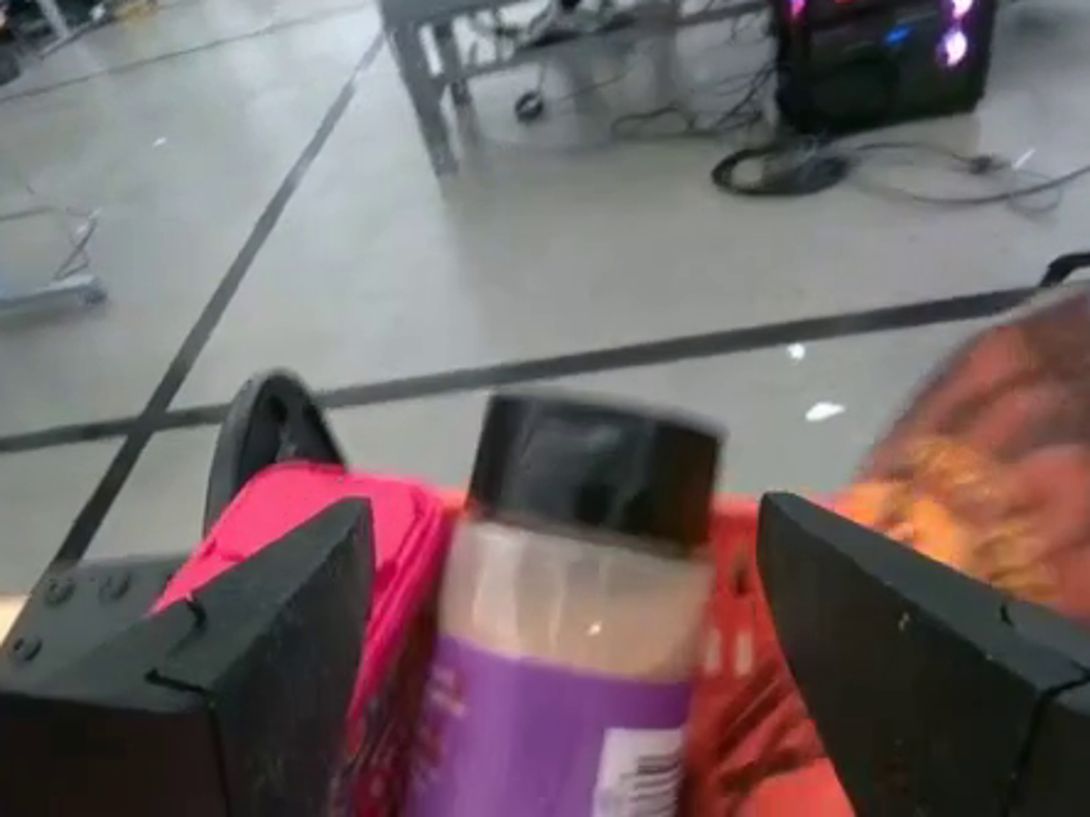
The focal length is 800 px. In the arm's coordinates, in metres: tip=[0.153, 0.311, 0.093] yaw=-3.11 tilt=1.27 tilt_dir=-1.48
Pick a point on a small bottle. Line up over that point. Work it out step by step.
Small bottle: pixel (583, 597)
Where the gripper would land: (588, 651)
Offset right in the image ≈ 0.000 m
Offset up in the image ≈ 0.008 m
Image right, in the arm's axes = (cos(yaw), sin(yaw)) = (cos(-3.11), sin(-3.11)) = (-1.000, -0.032)
Image up, in the arm's axes = (-sin(yaw), cos(yaw)) = (0.032, -1.000)
Move = offset right · image right + offset up · image up = 0.000 · (-1.000, -0.032) + 0.008 · (0.032, -1.000) = (0.000, -0.008) m
Goal = tip + move = (0.153, 0.311) + (0.000, -0.008) = (0.153, 0.303) m
Length of the move = √(0.000² + (-0.008)²) = 0.008 m
Lined up to begin with (within 0.02 m)? 0.008 < 0.02, so yes
